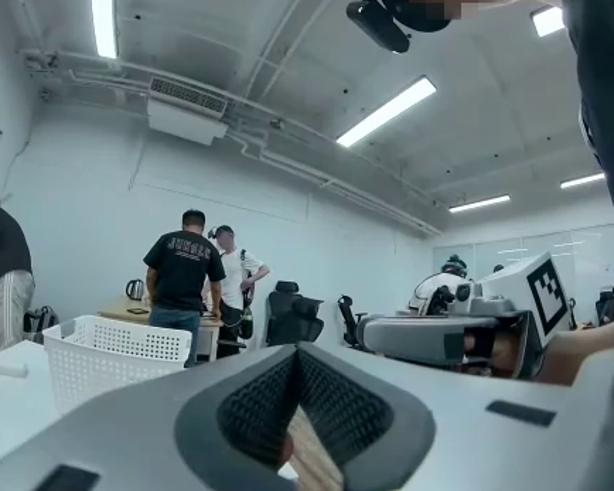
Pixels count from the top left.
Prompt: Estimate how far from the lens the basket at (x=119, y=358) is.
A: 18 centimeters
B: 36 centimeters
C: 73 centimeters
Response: B

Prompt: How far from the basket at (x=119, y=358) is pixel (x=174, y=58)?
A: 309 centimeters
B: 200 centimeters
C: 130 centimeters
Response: A

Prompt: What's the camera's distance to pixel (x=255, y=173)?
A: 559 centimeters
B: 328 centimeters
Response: B

